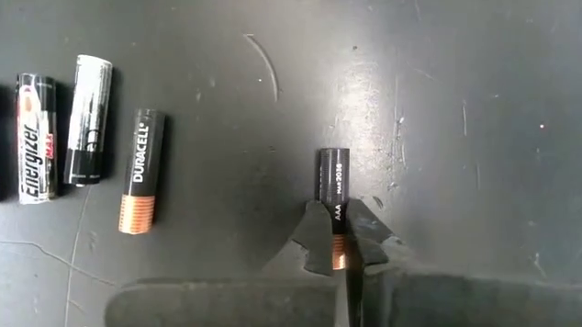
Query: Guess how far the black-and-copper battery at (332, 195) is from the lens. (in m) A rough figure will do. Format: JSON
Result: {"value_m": 0.10}
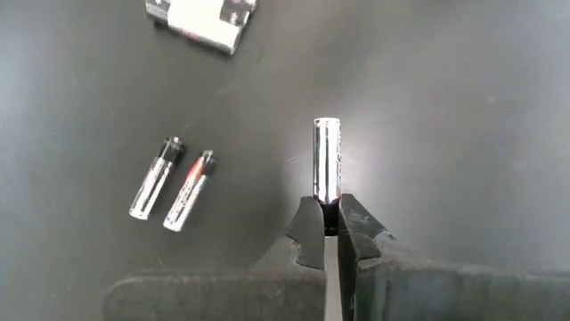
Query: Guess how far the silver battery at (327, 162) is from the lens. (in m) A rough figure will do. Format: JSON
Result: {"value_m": 0.10}
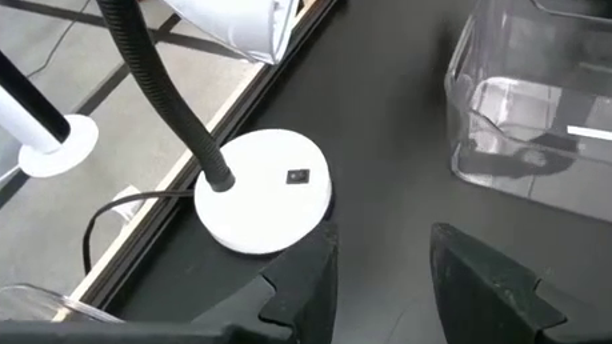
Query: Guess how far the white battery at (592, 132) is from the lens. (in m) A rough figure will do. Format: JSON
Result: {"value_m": 0.41}
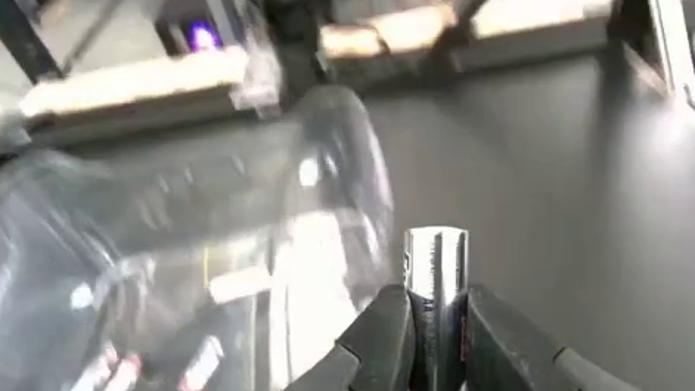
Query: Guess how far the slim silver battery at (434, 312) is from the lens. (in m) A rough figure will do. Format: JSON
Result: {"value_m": 0.09}
